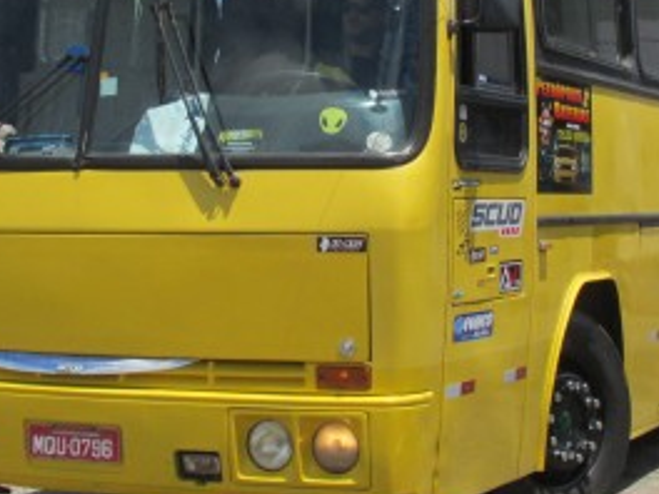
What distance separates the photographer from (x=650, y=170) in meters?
8.29

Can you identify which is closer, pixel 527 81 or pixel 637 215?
pixel 527 81

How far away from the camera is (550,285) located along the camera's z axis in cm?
683

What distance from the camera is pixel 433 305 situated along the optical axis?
565 cm

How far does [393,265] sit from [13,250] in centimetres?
156

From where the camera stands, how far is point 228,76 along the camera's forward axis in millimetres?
5805

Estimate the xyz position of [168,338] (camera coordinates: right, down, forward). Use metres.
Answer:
(-0.61, 0.34, 5.73)

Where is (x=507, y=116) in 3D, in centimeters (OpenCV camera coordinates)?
(75, -55, 631)

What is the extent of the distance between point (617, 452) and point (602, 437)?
4.6 inches

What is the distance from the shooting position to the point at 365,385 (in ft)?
18.1

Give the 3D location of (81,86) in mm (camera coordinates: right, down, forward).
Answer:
(-998, -647, 5998)

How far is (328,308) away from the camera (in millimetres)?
5533

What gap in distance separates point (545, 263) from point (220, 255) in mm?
1780

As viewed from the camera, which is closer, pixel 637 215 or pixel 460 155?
pixel 460 155

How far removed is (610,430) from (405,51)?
276cm

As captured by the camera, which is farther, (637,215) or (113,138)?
(637,215)

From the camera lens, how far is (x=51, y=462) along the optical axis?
5.90 metres

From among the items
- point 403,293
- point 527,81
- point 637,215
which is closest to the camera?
point 403,293

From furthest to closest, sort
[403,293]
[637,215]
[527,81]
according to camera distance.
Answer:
[637,215] > [527,81] > [403,293]

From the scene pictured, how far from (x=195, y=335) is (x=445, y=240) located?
101cm

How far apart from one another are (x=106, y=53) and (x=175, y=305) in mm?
1080

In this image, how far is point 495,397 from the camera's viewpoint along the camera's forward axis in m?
6.23

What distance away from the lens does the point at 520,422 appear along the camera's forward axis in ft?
21.4
